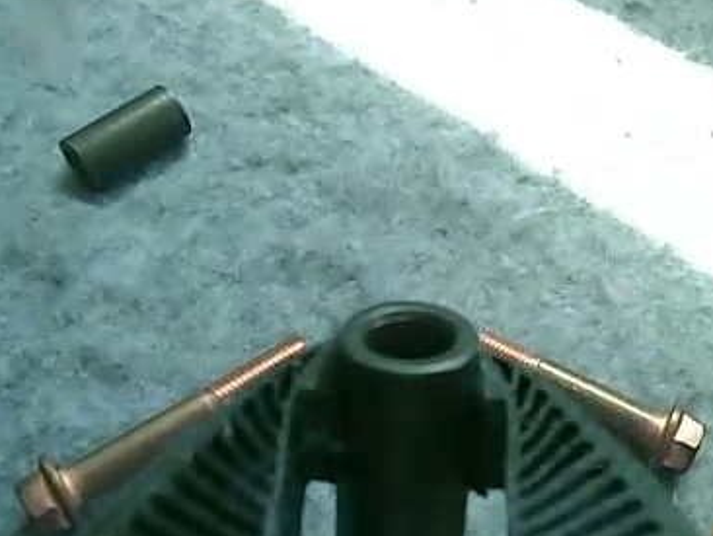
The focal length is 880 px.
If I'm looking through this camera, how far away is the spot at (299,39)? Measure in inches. 12 in
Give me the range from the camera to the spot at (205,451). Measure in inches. 4 in
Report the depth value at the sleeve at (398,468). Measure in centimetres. 12 cm
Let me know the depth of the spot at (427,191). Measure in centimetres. 27 cm
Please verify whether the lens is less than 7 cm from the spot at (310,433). no
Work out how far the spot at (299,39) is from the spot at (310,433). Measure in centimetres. 22 cm
